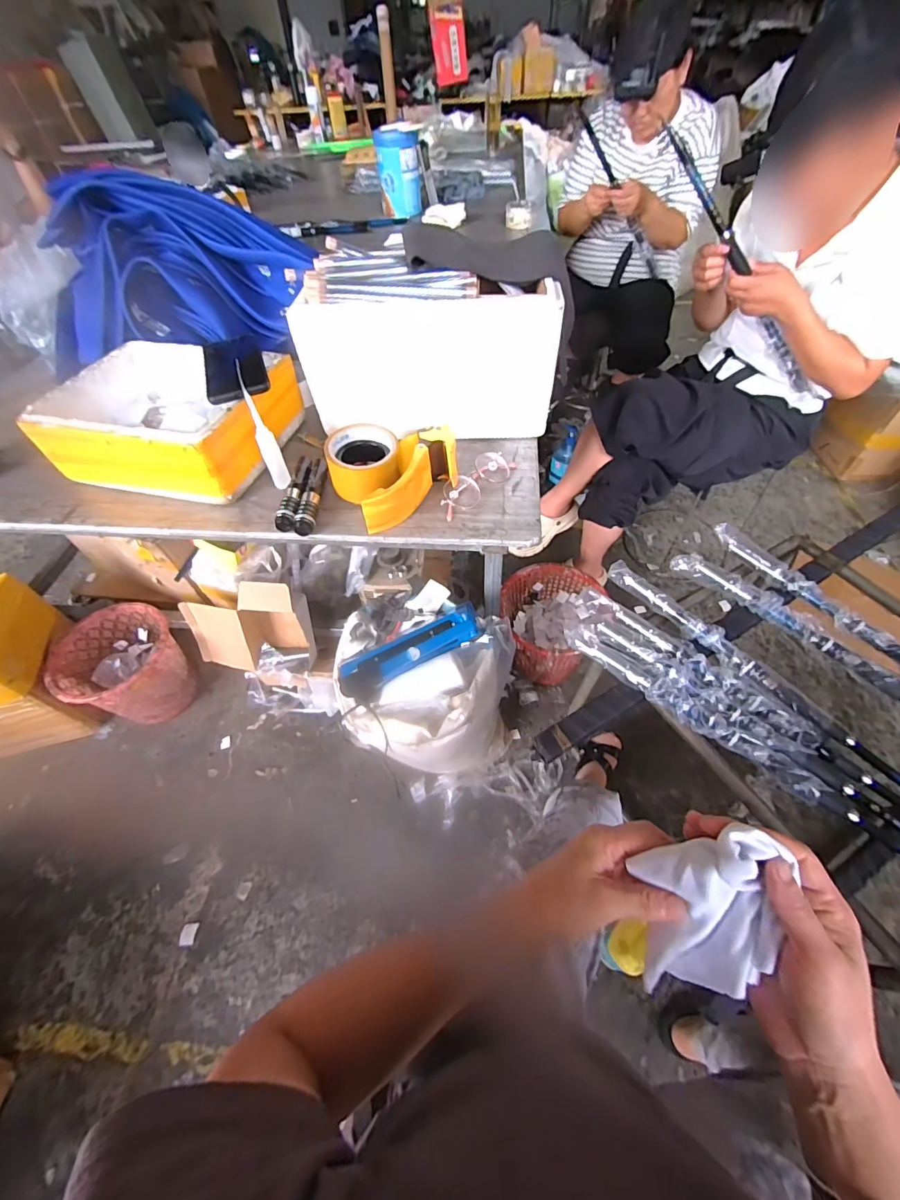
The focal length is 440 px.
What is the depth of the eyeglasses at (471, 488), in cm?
58.7
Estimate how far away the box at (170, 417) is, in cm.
62.8
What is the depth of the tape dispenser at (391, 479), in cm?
57.3
